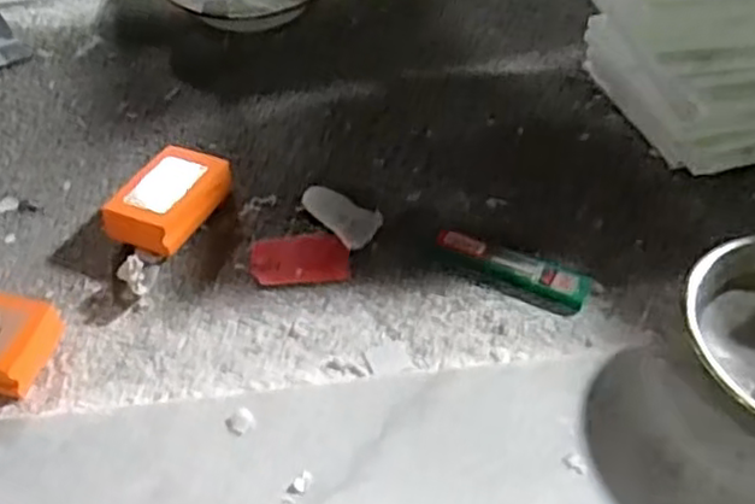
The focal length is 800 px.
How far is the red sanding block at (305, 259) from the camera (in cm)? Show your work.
Edges: (248, 263), (349, 255)
Real size ≈ 7.4 cm
Size in the image = √((349 - 248)² + (263 - 255)²) = 101 px
Depth = focal length · real size / size in the image = 800 · 7.4 / 101 = 58.6 cm
